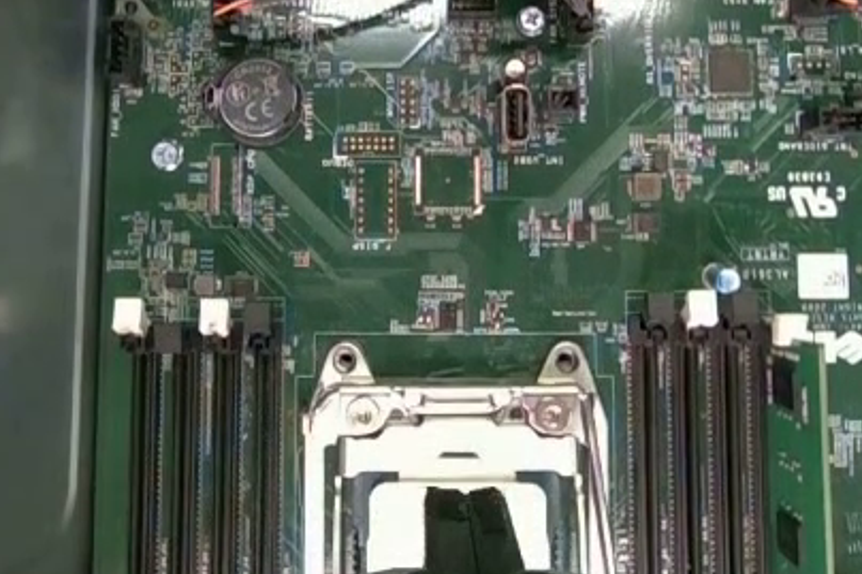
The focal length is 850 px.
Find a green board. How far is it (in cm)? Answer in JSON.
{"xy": [589, 203], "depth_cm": 21.7}
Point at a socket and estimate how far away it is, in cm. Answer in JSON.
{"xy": [323, 504], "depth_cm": 20.7}
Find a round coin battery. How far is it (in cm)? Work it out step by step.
Pixel: (257, 99)
Edges: (230, 68), (289, 133)
Span in the image = √((289 - 230)² + (133 - 68)²) = 88 px
Actual span ≈ 2.3 cm
Distance from the camera = focal length · actual span / span in the image = 850 · 2.3 / 88 = 22.2 cm
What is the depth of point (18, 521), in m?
0.178
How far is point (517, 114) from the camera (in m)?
0.208
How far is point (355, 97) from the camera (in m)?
0.220
